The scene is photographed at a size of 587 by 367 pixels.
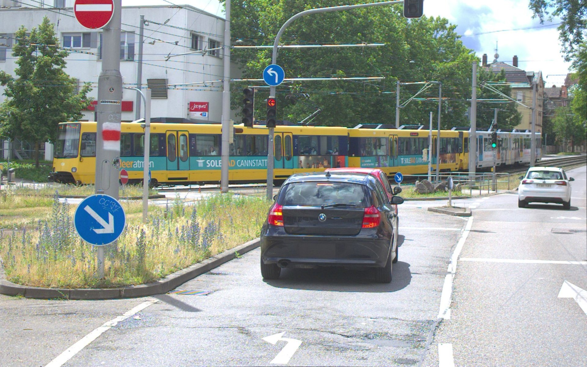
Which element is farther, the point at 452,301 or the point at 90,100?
the point at 90,100

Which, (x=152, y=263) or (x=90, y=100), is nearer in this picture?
(x=152, y=263)

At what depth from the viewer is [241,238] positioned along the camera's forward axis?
18067mm

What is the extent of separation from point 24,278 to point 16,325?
95.0 inches

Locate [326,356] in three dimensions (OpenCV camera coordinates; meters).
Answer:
(0.28, 1.42, 8.45)

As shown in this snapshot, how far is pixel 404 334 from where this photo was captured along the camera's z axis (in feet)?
31.9

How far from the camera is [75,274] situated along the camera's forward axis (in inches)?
480

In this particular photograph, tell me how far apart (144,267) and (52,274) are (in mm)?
1083

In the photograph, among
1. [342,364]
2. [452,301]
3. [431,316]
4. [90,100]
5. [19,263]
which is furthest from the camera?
[90,100]

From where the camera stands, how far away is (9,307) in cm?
1103

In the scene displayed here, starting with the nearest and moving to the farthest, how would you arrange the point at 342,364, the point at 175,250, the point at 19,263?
the point at 342,364, the point at 19,263, the point at 175,250

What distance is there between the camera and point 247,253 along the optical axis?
666 inches

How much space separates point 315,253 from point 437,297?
1648mm

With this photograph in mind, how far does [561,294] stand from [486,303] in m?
1.38

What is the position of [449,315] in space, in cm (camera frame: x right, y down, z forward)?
(165, 141, 1096)

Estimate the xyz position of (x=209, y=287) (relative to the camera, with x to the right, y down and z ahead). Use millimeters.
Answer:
(-1026, 1332, 13047)

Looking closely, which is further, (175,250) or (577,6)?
(577,6)

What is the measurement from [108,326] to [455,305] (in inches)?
158

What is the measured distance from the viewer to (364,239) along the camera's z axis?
1288 cm

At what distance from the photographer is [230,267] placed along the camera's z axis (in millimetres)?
15451

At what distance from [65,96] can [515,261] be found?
6004cm

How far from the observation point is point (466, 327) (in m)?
10.2

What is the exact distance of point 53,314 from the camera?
10750 mm
